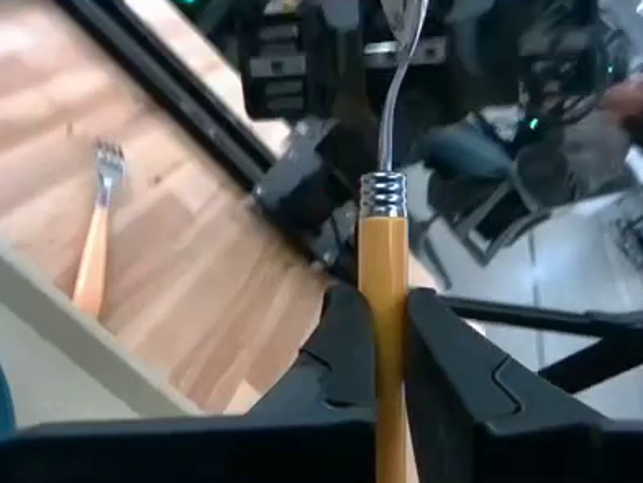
please estimate depth for pixel [619, 447] -> 34 mm
What's the camera depth reading for pixel [524, 76]? -> 286 mm
How far does pixel [524, 76] sit from pixel [35, 355]? -> 357 mm
distance camera pixel [269, 183] -> 622 mm
What's the depth of pixel [276, 408] in this frame? -> 62 mm
